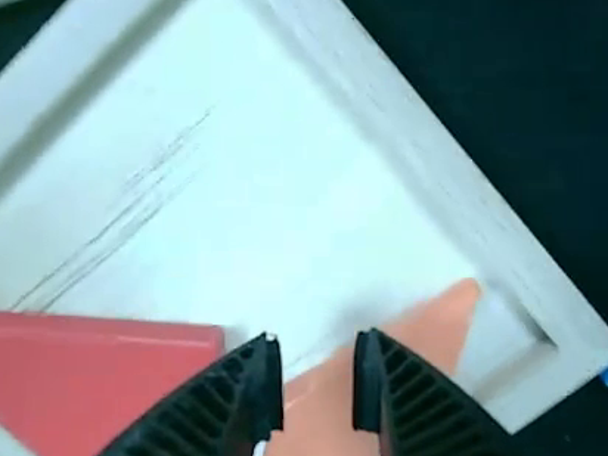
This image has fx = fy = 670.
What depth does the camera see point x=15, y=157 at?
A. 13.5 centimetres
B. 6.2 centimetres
A

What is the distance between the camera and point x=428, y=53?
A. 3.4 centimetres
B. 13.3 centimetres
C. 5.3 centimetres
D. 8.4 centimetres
B

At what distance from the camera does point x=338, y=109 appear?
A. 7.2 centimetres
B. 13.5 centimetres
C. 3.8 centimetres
B

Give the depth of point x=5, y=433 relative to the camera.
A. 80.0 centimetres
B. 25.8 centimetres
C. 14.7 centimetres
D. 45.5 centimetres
C

